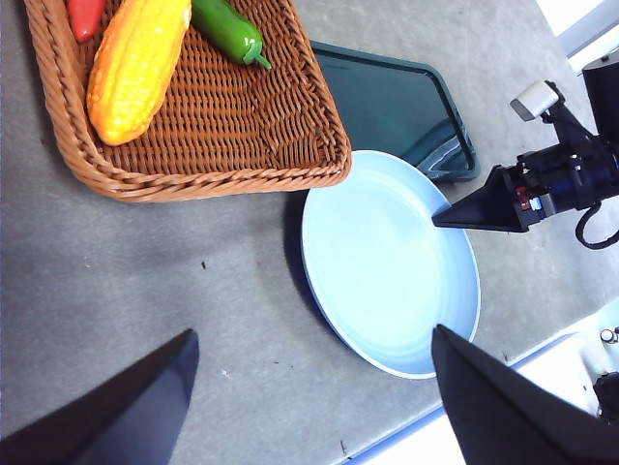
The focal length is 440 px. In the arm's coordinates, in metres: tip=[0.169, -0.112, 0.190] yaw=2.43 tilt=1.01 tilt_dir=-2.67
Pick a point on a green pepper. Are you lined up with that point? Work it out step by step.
Green pepper: at (231, 31)
Going straight down, the gripper lands at: (162, 423)
Offset right in the image ≈ -0.010 m, after correcting for the viewing angle (in raw pixels, the point is right of the landing spot)
Offset up in the image ≈ 0.275 m
Image right, in the arm's axes = (cos(yaw), sin(yaw)) = (cos(2.43), sin(2.43)) = (-0.757, 0.653)
Image up, in the arm's axes = (-sin(yaw), cos(yaw)) = (-0.653, -0.757)
Move = offset right * image right + offset up * image up = -0.010 * (-0.757, 0.653) + 0.275 * (-0.653, -0.757) = (-0.172, -0.215) m
New position = tip + move = (0.169, -0.112) + (-0.172, -0.215) = (-0.003, -0.327) m
Distance to move = sqrt((-0.172)^2 + (-0.215)^2) = 0.275 m
Lined up (within 0.02 m)? 0.275 >= 0.02, so no
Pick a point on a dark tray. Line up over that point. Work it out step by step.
Dark tray: at (387, 107)
Going straight down, the gripper lands at: (162, 423)
Offset right in the image ≈ 0.185 m
Offset up in the image ≈ 0.339 m
Image right, in the arm's axes = (cos(yaw), sin(yaw)) = (cos(2.43), sin(2.43)) = (-0.757, 0.653)
Image up, in the arm's axes = (-sin(yaw), cos(yaw)) = (-0.653, -0.757)
Move = offset right * image right + offset up * image up = 0.185 * (-0.757, 0.653) + 0.339 * (-0.653, -0.757) = (-0.361, -0.136) m
New position = tip + move = (0.169, -0.112) + (-0.361, -0.136) = (-0.192, -0.248) m
Distance to move = sqrt((-0.361)^2 + (-0.136)^2) = 0.386 m
Lined up before moving (within 0.02 m)? 0.386 >= 0.02, so no
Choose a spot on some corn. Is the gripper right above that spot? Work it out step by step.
Corn: at (134, 63)
Going straight down, the gripper lands at: (162, 423)
Offset right in the image ≈ -0.067 m
Offset up in the image ≈ 0.190 m
Image right, in the arm's axes = (cos(yaw), sin(yaw)) = (cos(2.43), sin(2.43)) = (-0.757, 0.653)
Image up, in the arm's axes = (-sin(yaw), cos(yaw)) = (-0.653, -0.757)
Move = offset right * image right + offset up * image up = -0.067 * (-0.757, 0.653) + 0.190 * (-0.653, -0.757) = (-0.073, -0.188) m
New position = tip + move = (0.169, -0.112) + (-0.073, -0.188) = (0.096, -0.300) m
Distance to move = sqrt((-0.073)^2 + (-0.188)^2) = 0.202 m
Lined up (within 0.02 m)? 0.202 >= 0.02, so no
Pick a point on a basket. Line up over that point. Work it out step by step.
Basket: at (250, 127)
Going straight down, the gripper lands at: (162, 423)
Offset right in the image ≈ 0.026 m
Offset up in the image ≈ 0.221 m
Image right, in the arm's axes = (cos(yaw), sin(yaw)) = (cos(2.43), sin(2.43)) = (-0.757, 0.653)
Image up, in the arm's axes = (-sin(yaw), cos(yaw)) = (-0.653, -0.757)
Move = offset right * image right + offset up * image up = 0.026 * (-0.757, 0.653) + 0.221 * (-0.653, -0.757) = (-0.164, -0.150) m
New position = tip + move = (0.169, -0.112) + (-0.164, -0.150) = (0.005, -0.262) m
Distance to move = sqrt((-0.164)^2 + (-0.150)^2) = 0.222 m
Lined up before moving (within 0.02 m)? 0.222 >= 0.02, so no
